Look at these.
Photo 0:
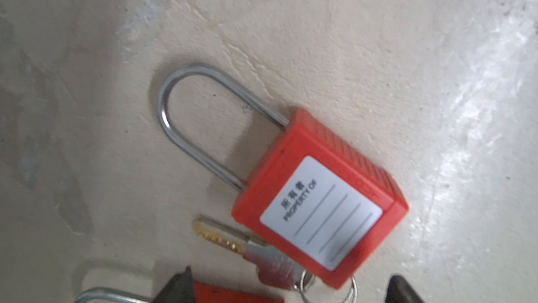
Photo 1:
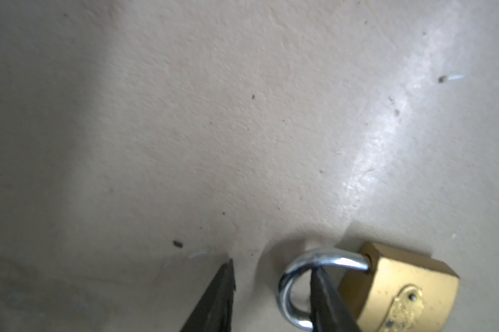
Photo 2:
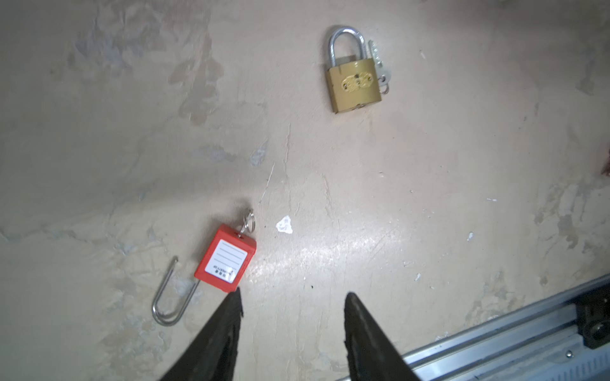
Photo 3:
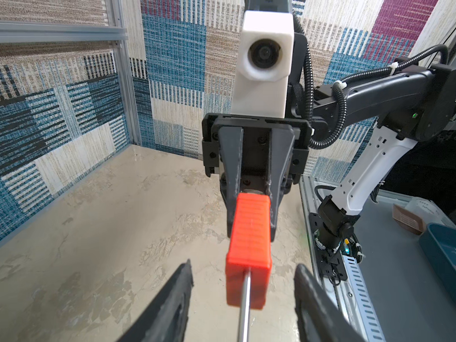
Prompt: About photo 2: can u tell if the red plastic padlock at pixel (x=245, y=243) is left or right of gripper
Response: I'd say left.

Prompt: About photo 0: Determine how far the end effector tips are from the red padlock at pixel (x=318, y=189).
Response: It measures 1.2 in.

